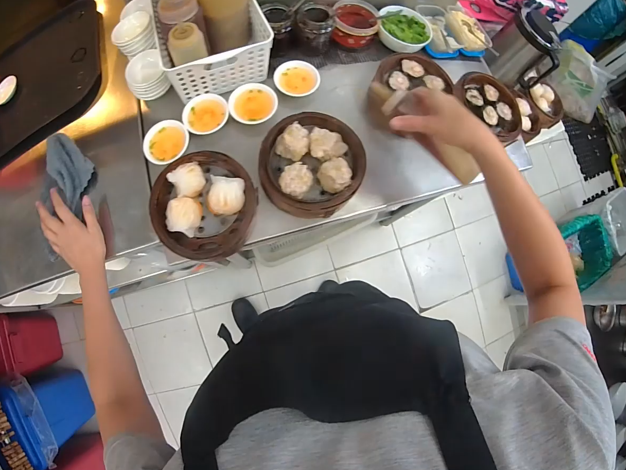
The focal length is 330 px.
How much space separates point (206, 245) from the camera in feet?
1.41

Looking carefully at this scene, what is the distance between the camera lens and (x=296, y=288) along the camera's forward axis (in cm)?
129.1

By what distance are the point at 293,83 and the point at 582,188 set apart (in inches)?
80.95

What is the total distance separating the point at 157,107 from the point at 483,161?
1.662 ft

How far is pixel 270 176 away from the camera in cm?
41.7

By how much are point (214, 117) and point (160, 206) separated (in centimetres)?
16.6

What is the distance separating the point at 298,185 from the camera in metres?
0.41

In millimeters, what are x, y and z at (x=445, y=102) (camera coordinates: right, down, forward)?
(151, -151, 330)

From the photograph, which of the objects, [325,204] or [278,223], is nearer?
[325,204]

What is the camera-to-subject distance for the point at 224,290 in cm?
124.2

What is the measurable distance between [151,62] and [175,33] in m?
0.13

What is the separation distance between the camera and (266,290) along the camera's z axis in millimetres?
1278

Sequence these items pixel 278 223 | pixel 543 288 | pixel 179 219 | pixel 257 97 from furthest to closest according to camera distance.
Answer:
pixel 278 223
pixel 257 97
pixel 179 219
pixel 543 288

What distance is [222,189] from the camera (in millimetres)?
403

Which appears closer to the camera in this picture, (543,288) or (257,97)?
(543,288)

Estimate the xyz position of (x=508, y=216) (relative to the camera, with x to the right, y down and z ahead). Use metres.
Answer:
(0.225, -0.022, 0.328)

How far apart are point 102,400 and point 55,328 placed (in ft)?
4.08

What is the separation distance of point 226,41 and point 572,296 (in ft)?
2.00

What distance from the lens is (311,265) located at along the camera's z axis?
129.5 cm

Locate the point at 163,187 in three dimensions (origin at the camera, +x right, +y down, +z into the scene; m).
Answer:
(-0.204, -0.065, 0.408)

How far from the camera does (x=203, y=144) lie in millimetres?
482

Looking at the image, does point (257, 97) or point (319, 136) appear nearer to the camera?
point (319, 136)

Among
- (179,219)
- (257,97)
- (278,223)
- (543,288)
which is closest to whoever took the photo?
(543,288)
